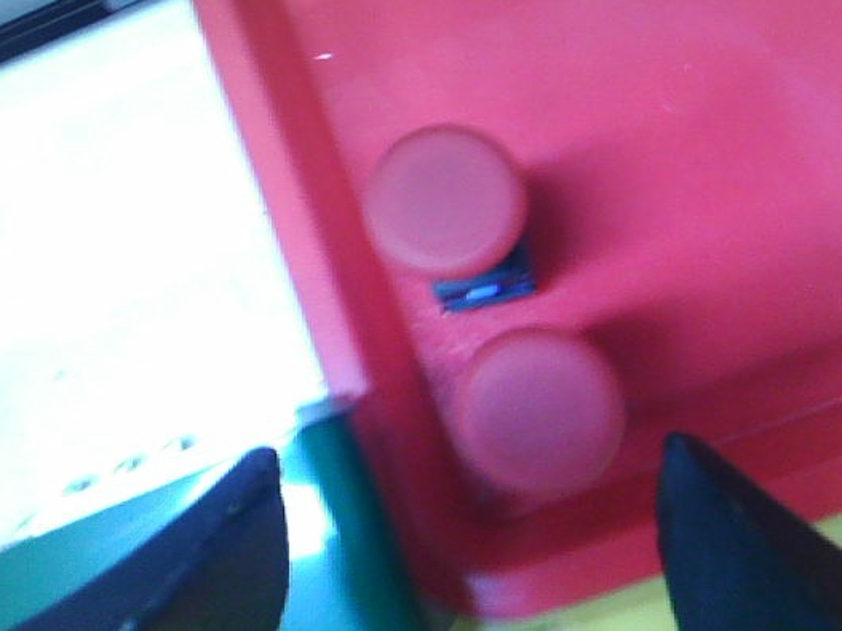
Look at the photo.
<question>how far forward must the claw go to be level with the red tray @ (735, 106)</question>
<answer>15.8 centimeters</answer>
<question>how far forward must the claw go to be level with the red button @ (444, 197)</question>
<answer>7.9 centimeters</answer>
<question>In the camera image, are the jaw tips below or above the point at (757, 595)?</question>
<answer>above</answer>
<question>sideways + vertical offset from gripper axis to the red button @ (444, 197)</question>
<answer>0.9 centimeters left / 2.6 centimeters up</answer>
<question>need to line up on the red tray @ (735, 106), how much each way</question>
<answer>8.1 centimeters right / 3.6 centimeters up</answer>
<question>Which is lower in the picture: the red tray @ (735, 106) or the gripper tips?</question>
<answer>the gripper tips</answer>
